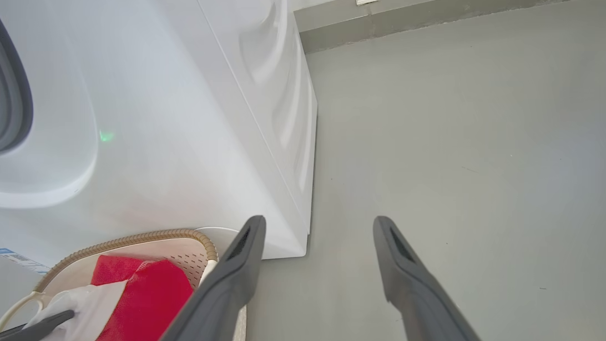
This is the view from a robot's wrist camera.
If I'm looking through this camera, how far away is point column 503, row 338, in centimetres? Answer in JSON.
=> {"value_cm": 29.4}
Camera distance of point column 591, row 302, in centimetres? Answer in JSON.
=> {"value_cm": 28.9}
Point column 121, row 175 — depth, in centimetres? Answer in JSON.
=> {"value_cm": 28.5}
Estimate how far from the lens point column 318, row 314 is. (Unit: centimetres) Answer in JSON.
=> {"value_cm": 37.2}
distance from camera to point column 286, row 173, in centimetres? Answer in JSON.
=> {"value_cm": 36.3}
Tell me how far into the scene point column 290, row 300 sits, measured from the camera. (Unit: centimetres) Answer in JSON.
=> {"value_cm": 39.5}
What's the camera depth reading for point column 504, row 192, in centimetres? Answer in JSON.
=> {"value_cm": 40.9}
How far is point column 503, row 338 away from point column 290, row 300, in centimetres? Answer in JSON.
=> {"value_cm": 26.9}
